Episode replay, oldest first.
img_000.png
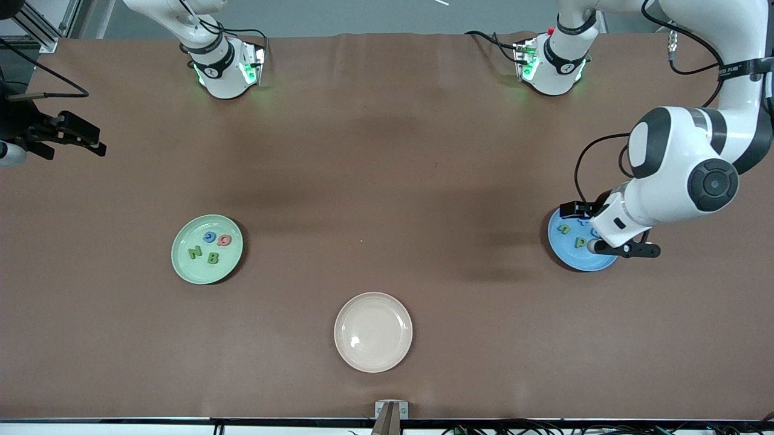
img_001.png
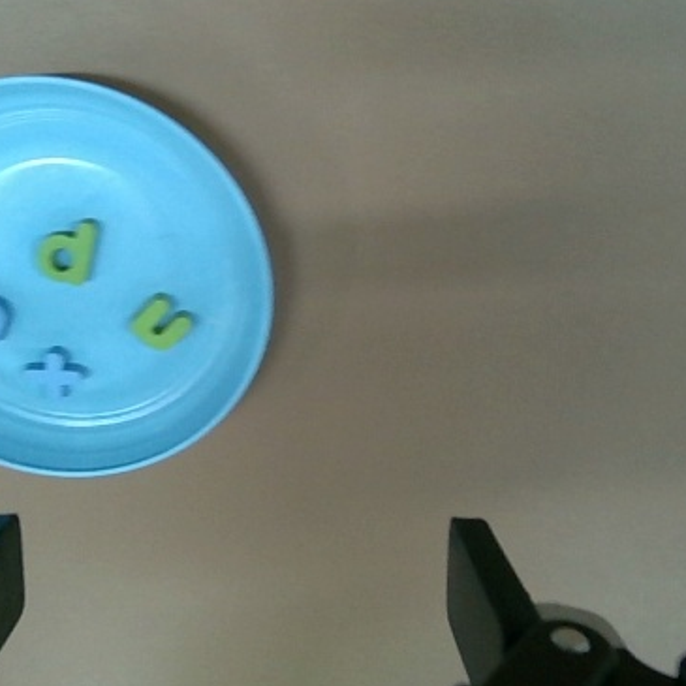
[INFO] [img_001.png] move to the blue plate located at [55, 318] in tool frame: left: 10.2 cm / up: 2.8 cm / forward: 20.2 cm
